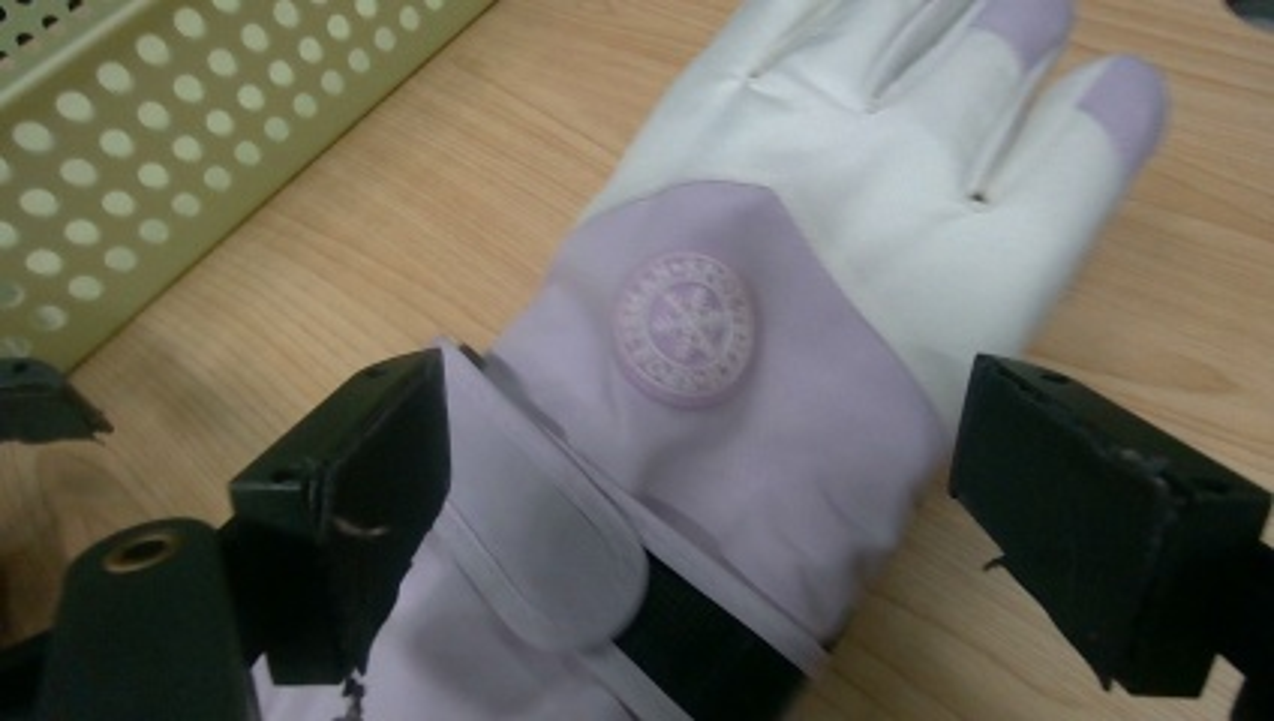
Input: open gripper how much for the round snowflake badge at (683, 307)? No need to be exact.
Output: 3 cm
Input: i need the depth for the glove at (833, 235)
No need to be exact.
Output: 13 cm
